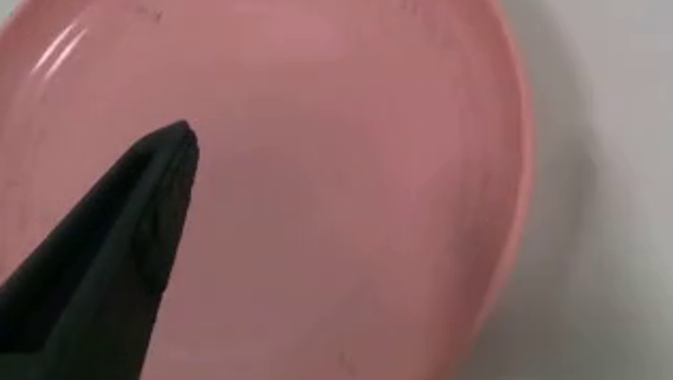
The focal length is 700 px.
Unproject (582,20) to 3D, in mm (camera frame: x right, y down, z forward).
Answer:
(59, -41, 159)

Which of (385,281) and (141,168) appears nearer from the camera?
(141,168)

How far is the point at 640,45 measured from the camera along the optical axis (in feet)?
0.499

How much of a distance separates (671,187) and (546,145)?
2.9 cm

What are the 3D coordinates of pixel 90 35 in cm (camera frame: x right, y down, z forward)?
(-7.3, -4.7, 21.4)

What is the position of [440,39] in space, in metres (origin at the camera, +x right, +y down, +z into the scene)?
(0.026, -0.038, 0.170)

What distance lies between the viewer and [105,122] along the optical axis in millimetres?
202

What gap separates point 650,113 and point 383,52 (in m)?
0.067

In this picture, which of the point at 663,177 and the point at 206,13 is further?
the point at 206,13

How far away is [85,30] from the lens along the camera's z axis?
21.5 centimetres

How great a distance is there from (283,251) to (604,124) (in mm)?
81

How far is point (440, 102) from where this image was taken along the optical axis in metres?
0.166

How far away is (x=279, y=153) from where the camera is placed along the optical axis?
17.9 cm

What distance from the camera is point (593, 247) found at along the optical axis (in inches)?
5.64

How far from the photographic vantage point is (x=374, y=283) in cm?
15.9

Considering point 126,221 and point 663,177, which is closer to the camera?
point 126,221

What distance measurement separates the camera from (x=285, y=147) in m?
0.179

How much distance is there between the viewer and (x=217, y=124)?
0.188 metres

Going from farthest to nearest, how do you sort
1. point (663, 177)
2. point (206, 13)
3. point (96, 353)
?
point (206, 13) > point (663, 177) > point (96, 353)

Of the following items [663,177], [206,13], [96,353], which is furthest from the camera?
[206,13]

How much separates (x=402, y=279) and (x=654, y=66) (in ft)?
0.246

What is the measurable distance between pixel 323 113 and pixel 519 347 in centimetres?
7.5

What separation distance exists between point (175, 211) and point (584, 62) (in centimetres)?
10.0
